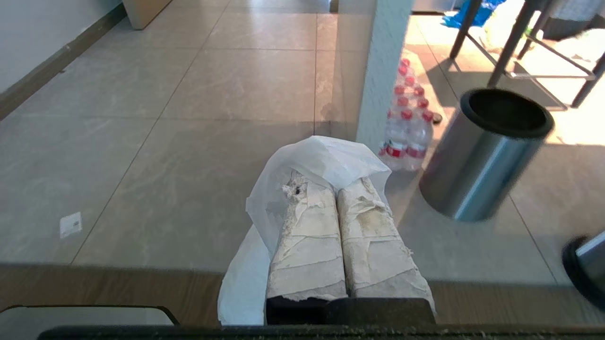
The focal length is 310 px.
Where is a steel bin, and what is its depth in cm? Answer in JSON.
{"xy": [482, 156], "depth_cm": 74.5}
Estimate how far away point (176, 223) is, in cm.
89.8
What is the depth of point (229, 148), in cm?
112.1
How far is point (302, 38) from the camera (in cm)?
176.9
